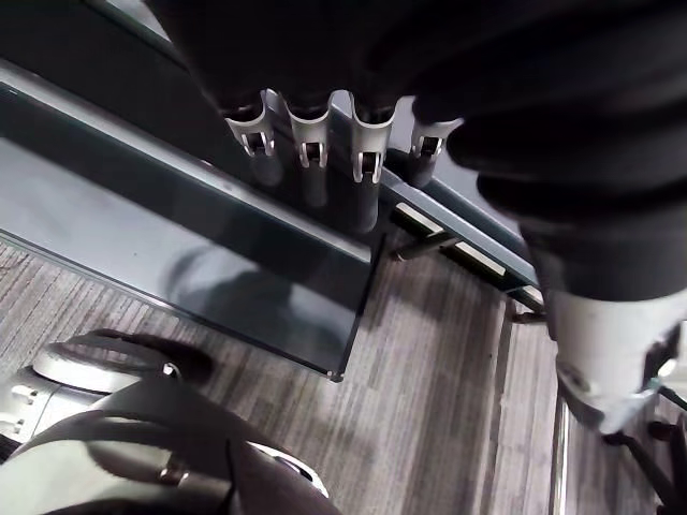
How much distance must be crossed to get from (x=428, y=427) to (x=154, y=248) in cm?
63.5

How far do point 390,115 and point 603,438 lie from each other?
1229 millimetres

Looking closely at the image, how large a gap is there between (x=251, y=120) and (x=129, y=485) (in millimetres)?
139

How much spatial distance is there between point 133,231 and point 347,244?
0.304 m

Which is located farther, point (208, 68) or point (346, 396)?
point (346, 396)

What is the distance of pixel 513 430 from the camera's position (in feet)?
2.674

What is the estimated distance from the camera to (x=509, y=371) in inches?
33.62

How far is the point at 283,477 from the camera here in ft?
0.458

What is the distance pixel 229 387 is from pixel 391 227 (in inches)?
19.20

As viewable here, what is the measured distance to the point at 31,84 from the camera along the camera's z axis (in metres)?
0.391

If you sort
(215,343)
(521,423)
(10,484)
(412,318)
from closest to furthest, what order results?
1. (10,484)
2. (215,343)
3. (412,318)
4. (521,423)

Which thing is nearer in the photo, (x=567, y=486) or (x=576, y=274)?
(x=576, y=274)

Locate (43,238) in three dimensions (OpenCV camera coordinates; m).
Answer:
(-0.355, -0.034, 0.373)

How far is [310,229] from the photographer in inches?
20.84

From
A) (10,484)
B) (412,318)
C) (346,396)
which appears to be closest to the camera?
(10,484)

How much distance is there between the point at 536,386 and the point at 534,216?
988 millimetres

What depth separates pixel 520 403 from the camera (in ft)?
2.769

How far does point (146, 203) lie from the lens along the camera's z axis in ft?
1.405

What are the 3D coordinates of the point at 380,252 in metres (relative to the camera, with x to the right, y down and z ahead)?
(0.050, -0.028, 0.585)

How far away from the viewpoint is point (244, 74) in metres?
0.077

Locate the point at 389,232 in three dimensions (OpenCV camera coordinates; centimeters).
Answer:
(8.7, -8.7, 78.3)

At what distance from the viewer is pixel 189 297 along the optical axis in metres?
0.426

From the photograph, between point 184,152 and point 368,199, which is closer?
point 368,199
